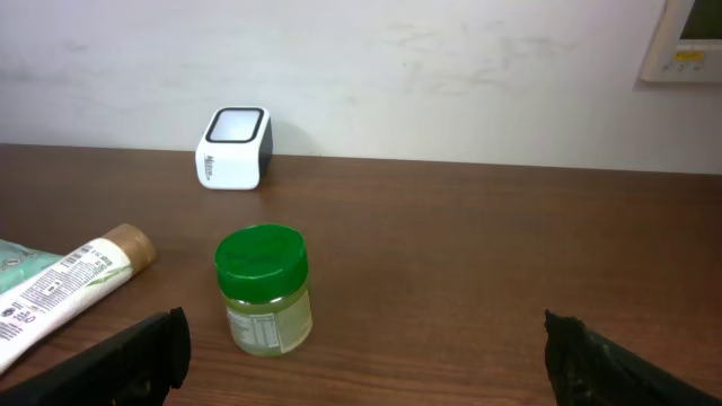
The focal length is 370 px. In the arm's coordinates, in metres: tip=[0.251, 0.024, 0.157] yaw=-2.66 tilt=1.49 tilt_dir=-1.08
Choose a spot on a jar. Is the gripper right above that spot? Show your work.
Jar: pixel (262, 263)
Where the gripper would land: below the picture
Error right in the picture ≈ -0.069 m
Error up in the picture ≈ 0.135 m
Picture right, in the arm's axes = (cos(yaw), sin(yaw)) = (cos(-2.66), sin(-2.66)) = (-0.886, -0.463)
Picture up, in the arm's axes = (-sin(yaw), cos(yaw)) = (0.463, -0.886)
Move = error right × picture right + error up × picture up = -0.069 × (-0.886, -0.463) + 0.135 × (0.463, -0.886) = (0.124, -0.088) m
Target = tip + move = (0.251, 0.024) + (0.124, -0.088) = (0.375, -0.064) m
Distance to move = √(0.124² + (-0.088)²) = 0.152 m
Lined up (within 0.02 m)? 0.152 ≥ 0.02, so no
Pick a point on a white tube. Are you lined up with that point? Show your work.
White tube: pixel (43, 302)
Where the gripper would land: below the picture
Error right in the picture ≈ -0.255 m
Error up in the picture ≈ 0.145 m
Picture right, in the arm's axes = (cos(yaw), sin(yaw)) = (cos(-2.66), sin(-2.66)) = (-0.886, -0.463)
Picture up, in the arm's axes = (-sin(yaw), cos(yaw)) = (0.463, -0.886)
Move = error right × picture right + error up × picture up = -0.255 × (-0.886, -0.463) + 0.145 × (0.463, -0.886) = (0.293, -0.010) m
Target = tip + move = (0.251, 0.024) + (0.293, -0.010) = (0.544, 0.014) m
Distance to move = √(0.293² + (-0.010)²) = 0.293 m
Lined up (within 0.02 m)? 0.293 ≥ 0.02, so no
